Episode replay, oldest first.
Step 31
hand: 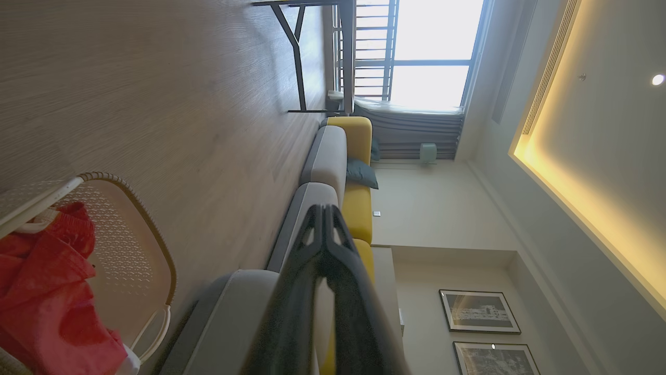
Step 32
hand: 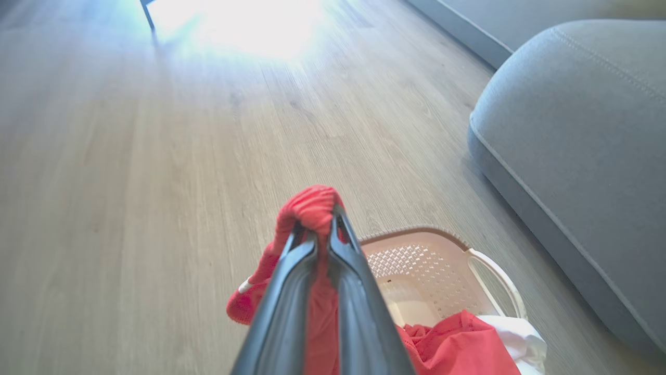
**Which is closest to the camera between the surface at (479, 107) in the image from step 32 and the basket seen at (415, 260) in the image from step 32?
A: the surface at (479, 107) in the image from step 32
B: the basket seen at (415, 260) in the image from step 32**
B

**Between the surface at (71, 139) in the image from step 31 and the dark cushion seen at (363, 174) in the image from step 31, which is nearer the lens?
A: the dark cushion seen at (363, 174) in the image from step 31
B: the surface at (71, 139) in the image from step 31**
B

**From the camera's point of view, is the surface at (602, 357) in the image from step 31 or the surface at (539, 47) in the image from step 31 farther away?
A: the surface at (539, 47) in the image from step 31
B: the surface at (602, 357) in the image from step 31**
A

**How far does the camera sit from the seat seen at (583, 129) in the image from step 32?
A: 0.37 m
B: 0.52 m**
A

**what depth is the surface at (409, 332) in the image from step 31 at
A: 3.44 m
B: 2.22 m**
B

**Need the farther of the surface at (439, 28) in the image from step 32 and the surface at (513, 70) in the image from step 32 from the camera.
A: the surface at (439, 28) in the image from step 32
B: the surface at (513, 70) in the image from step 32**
A

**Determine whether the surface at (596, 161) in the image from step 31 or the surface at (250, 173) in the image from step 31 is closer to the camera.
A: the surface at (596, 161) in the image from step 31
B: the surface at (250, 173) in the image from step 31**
B

